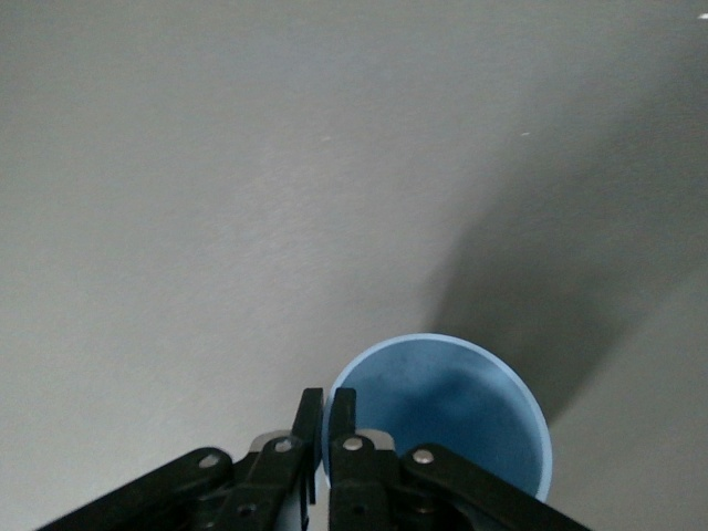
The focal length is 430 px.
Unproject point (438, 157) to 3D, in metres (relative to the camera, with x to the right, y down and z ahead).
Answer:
(0.035, -0.049, 0.185)

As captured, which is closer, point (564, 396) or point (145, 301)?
point (564, 396)

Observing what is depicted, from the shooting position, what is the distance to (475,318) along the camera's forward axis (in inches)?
8.26

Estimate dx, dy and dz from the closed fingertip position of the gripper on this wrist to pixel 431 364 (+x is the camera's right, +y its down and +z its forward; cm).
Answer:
(4.0, -2.5, 0.7)

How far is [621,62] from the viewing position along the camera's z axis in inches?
6.10

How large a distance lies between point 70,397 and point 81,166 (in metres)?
0.19

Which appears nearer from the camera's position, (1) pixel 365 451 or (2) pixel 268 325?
(1) pixel 365 451

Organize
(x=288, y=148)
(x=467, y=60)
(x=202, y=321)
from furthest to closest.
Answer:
(x=202, y=321), (x=288, y=148), (x=467, y=60)

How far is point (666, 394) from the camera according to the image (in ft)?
0.65

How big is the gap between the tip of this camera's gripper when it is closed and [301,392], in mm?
99

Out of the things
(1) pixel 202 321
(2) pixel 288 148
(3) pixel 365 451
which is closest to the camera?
(3) pixel 365 451

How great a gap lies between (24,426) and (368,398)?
34.7 cm

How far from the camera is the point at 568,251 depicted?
0.19 metres

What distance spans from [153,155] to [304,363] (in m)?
0.14

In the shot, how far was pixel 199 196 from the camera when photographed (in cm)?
22.6

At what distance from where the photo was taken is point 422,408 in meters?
0.19

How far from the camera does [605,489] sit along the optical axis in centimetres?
22.8

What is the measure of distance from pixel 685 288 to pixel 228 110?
0.713ft

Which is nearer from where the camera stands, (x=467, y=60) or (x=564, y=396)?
(x=467, y=60)

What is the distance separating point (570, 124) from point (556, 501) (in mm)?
203

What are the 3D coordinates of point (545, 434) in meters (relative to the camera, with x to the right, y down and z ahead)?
(0.062, 0.054, 0.140)

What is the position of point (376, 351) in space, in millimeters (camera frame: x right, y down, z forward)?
(7, 31, 162)

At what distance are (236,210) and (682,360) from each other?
223 millimetres

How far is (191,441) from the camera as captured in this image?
0.31m

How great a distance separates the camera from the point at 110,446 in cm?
33.7

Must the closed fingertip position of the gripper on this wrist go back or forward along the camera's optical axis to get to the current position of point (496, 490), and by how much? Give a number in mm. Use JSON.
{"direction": "back", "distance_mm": 66}

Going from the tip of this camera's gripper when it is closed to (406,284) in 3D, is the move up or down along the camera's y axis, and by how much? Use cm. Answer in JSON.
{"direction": "up", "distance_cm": 5.5}
